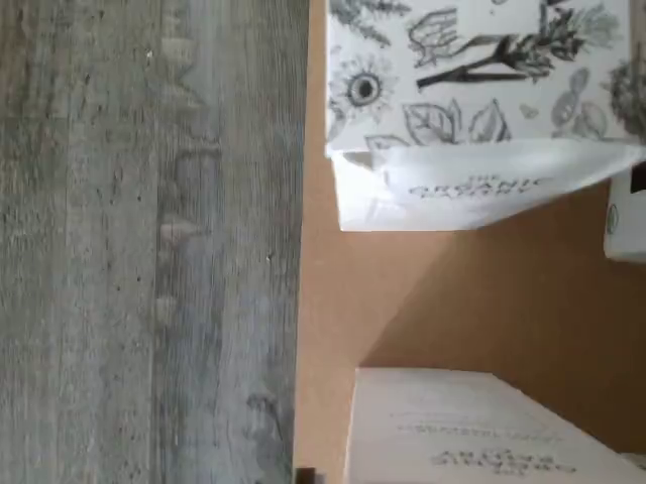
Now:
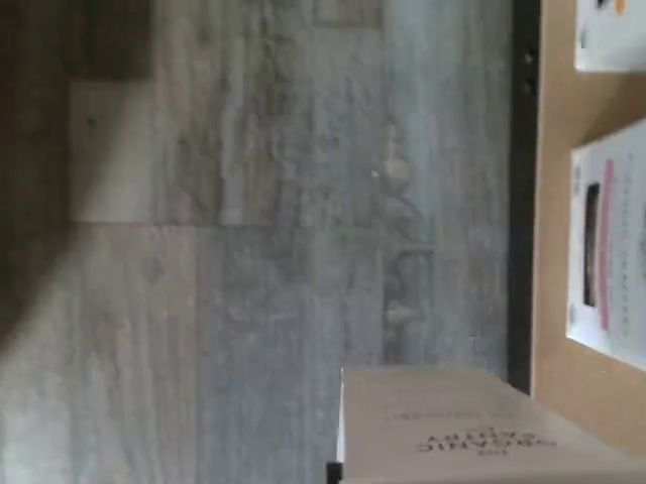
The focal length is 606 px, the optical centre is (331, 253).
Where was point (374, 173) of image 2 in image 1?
[149, 54]
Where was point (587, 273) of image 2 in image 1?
hidden
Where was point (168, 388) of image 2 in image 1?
out of view
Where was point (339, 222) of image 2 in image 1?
[102, 112]
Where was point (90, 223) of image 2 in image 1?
out of view
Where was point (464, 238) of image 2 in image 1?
[260, 134]
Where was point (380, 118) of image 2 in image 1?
out of view
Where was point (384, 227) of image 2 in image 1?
[159, 119]
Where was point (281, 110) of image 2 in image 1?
out of view
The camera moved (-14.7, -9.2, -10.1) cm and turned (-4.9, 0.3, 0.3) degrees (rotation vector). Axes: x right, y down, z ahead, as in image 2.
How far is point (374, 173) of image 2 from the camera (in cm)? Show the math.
In image 1: (149, 54)
Lens distortion: small
Corrected for the turn = (149, 54) rotated by (4.9, -0.3, -0.3) degrees = (138, -5)
Shift in x = 138 − 374 = -236 px
Pixels from centre = 138 − 331 = -193 px
Depth = (focal length × move right − pixels from centre × move ahead) ÷ shift = (606 × (-14.7) − (-193) × (-10.1)) ÷ (-236) = (-8908.2 − 1949.3) ÷ (-236) = -10857.5 ÷ (-236) = 46.0 cm
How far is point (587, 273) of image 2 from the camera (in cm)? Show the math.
In image 1: hidden, so can't triangulate
Depth by eye ≈ 35.6 cm
